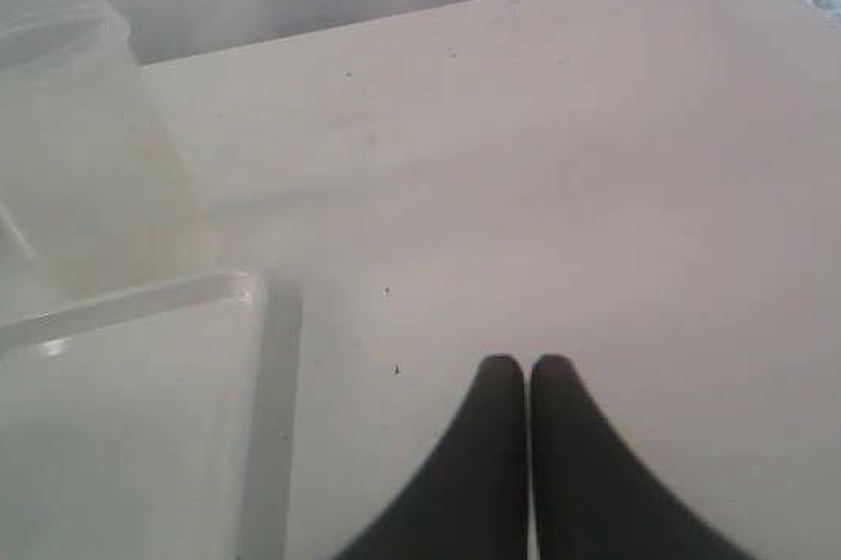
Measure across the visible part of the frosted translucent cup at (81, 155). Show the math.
Physical span ~ 15.6 cm
Endpoints: (38, 13), (122, 287)
Apparent span = sqrt((122 - 38)**2 + (287 - 13)**2) = 287 px
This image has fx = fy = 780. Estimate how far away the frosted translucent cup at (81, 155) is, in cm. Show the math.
Depth = focal length * physical span / apparent span = 780 * 15.6 / 287 = 42.4 cm
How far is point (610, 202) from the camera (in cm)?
46.0
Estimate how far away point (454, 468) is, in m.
0.084
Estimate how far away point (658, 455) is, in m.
0.312
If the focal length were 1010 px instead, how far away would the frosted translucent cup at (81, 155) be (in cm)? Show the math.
Depth = focal length * physical span / apparent span = 1010 * 15.6 / 287 = 54.9 cm
